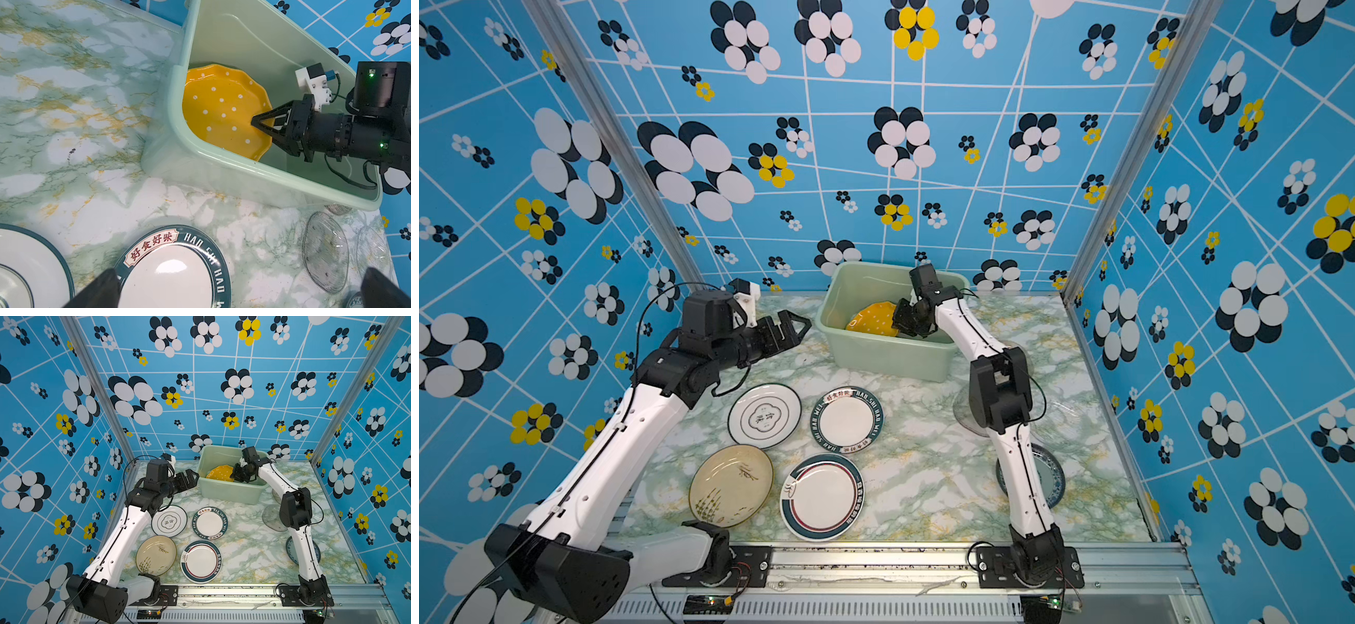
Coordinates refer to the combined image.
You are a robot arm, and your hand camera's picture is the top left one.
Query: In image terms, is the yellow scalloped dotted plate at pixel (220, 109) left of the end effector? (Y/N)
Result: Y
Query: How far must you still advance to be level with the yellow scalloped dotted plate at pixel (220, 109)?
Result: 13 inches
